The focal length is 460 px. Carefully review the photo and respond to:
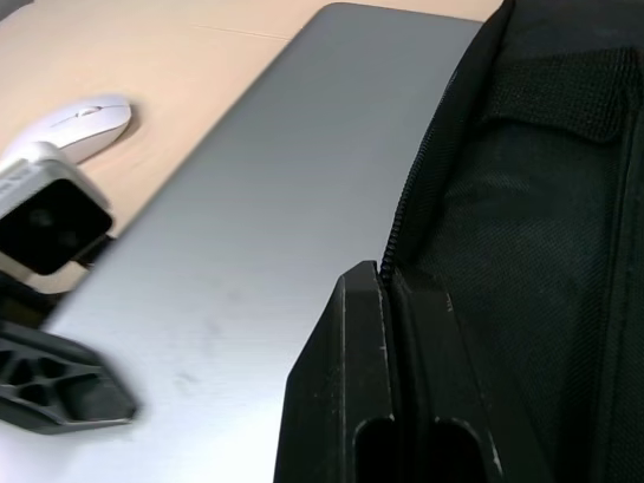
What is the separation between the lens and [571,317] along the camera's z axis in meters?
0.097

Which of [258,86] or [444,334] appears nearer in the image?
[444,334]

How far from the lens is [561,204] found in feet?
0.381

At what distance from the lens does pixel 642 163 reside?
0.116 metres

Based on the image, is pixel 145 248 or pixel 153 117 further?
pixel 153 117

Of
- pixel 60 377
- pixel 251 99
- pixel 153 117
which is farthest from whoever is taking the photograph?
pixel 153 117

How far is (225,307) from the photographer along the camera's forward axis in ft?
0.503

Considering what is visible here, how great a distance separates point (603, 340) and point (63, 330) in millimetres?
166

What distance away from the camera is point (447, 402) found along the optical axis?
5.8cm

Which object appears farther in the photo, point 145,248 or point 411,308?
point 145,248

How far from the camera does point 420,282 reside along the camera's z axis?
80mm

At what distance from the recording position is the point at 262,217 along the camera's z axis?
0.571 feet

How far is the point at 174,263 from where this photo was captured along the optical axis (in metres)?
0.172

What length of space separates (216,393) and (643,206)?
12.5 centimetres

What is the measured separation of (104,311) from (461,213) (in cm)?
12.7

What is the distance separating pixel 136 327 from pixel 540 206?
132 millimetres

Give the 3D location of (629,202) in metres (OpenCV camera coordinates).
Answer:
(0.075, -0.010, 0.110)

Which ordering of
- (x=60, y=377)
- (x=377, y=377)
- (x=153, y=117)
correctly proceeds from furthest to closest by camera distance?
(x=153, y=117) → (x=60, y=377) → (x=377, y=377)

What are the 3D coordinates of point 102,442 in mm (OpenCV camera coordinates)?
(-65, 59, 139)

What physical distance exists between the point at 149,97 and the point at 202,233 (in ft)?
0.776

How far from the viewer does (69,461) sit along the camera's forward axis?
13.9 centimetres

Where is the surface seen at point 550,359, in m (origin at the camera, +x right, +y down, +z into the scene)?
(0.047, 0.024, 0.094)
